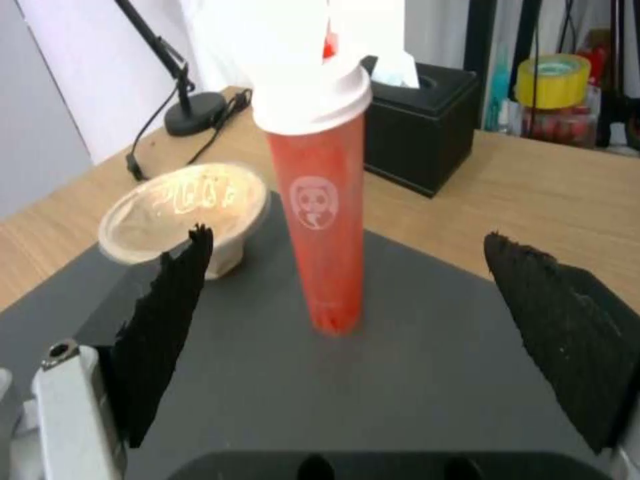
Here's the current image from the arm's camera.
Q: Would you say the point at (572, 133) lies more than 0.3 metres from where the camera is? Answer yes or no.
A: Yes.
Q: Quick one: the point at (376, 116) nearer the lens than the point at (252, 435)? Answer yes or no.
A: No.
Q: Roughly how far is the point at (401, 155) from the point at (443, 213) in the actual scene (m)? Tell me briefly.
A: 0.086 metres or so.
